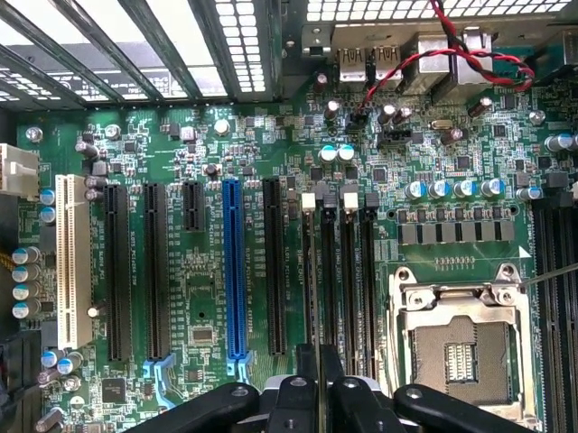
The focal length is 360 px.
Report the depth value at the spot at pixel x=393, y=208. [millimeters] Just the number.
188
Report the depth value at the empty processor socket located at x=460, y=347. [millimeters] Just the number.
184
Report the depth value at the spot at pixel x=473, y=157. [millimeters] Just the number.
190
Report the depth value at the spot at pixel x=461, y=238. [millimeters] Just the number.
183
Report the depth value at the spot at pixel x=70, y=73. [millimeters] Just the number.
152
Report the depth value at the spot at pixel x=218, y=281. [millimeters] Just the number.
187
